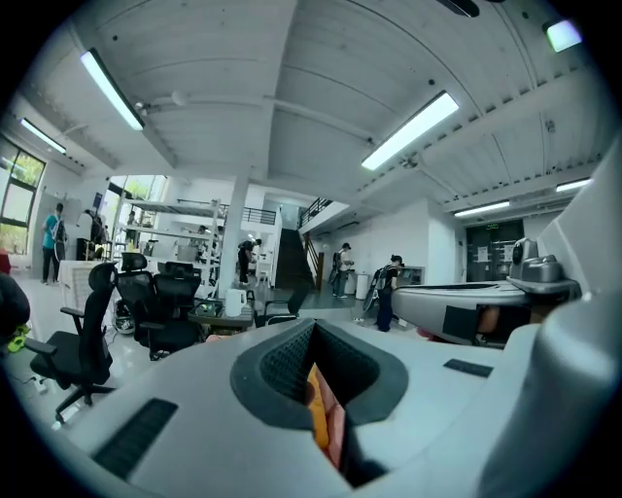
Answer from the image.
Q1. 1100 centimetres: is the spot at (359, 219) farther than that from the camera? Write 1 for yes and 0 for no.
A1. 0

Q2. I want the one farther from the camera, the spot at (210, 137) or the spot at (405, 325).
A2. the spot at (405, 325)

Q3. Range to the spot at (190, 306)? Don't use digits.
A3. one hundred thirty centimetres

Q4. I'd like to know the distance between the spot at (374, 123) and the spot at (359, 219). Don't use digits.
A4. three hundred ninety-nine centimetres

Q5. how far between the spot at (353, 188) and the spot at (405, 325)
Don't use digits.
A5. three hundred twenty-nine centimetres

Q6. At what distance from the camera does the spot at (353, 188) appear? Don't use digits.
A6. three hundred twenty-four centimetres

Q7. I'd like to know which is nearer the camera: the spot at (374, 123) or the spot at (442, 204).
A7. the spot at (374, 123)

Q8. Measure how far the spot at (210, 137) and the spot at (190, 306) are from each other. Don't use digits.
A8. two hundred forty-seven centimetres

